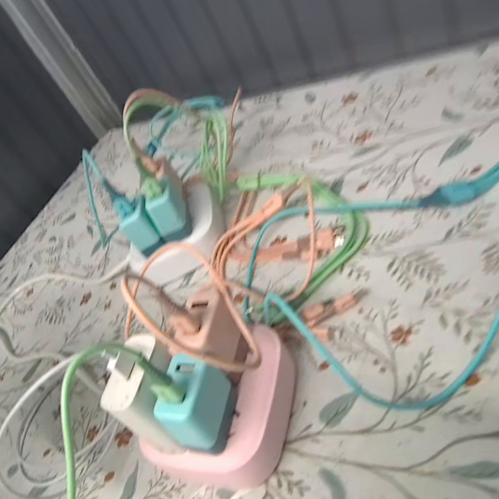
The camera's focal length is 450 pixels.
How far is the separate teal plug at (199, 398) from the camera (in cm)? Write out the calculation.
True size ~ 4.4 cm
Opposite edges: (183, 445), (211, 366)
Size in pixels = sqrt((211 - 183)**2 + (445 - 366)**2) = 84 px
Depth = focal length * true size / size in pixels = 450 * 4.4 / 84 = 23.6 cm
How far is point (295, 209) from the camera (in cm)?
40.3
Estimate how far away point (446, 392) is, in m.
0.248
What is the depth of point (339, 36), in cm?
53.6
